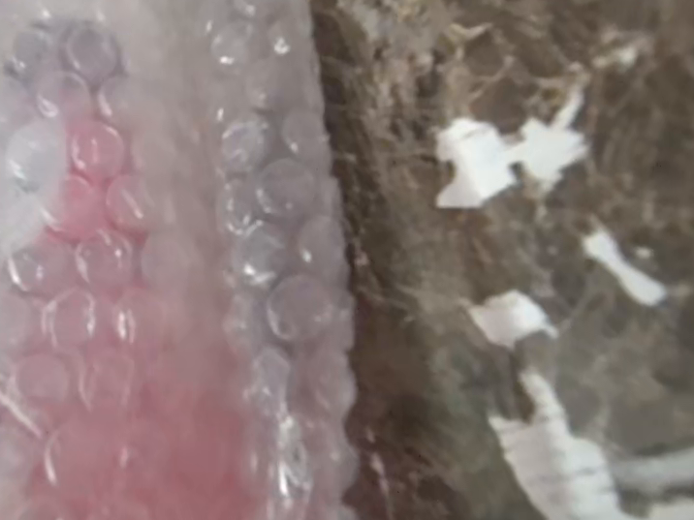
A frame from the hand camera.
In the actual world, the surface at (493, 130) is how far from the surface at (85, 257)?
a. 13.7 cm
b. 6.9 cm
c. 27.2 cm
b.
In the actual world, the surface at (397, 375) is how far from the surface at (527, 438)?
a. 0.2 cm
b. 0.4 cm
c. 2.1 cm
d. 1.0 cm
c.
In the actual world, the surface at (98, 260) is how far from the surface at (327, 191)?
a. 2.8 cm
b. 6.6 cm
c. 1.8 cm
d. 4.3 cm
d.
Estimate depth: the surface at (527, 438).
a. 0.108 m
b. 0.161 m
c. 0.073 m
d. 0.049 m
a.
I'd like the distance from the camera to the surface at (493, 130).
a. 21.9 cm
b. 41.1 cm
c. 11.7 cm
c.
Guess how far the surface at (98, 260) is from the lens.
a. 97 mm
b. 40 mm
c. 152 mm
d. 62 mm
a.
